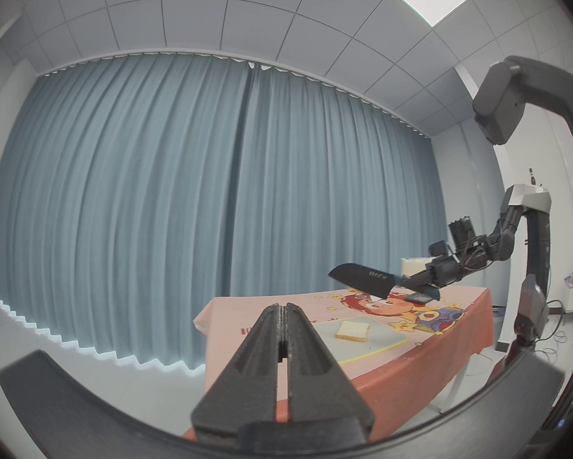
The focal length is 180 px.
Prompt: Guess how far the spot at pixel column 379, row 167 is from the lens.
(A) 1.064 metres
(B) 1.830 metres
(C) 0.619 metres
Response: B

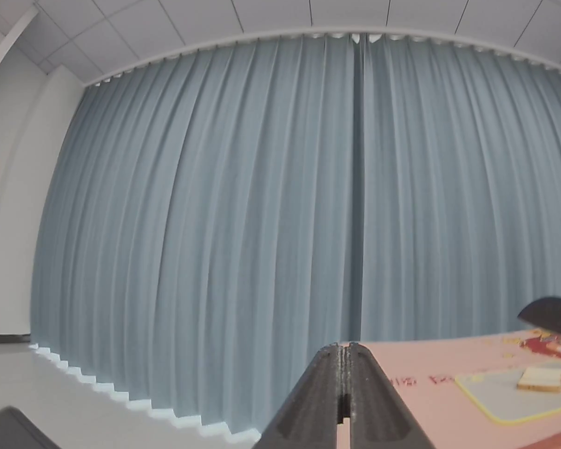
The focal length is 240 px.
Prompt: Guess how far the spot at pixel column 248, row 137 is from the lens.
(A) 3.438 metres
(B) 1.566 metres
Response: B

